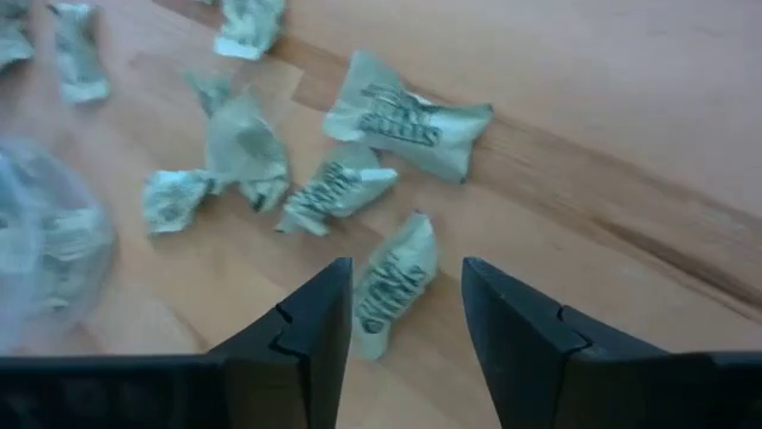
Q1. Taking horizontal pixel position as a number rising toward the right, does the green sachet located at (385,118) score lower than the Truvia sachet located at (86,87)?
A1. No

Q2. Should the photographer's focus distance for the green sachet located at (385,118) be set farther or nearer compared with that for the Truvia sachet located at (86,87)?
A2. Nearer

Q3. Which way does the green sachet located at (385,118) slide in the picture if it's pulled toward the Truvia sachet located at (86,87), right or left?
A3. Left

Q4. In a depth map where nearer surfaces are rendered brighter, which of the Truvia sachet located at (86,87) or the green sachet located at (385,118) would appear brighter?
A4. The green sachet

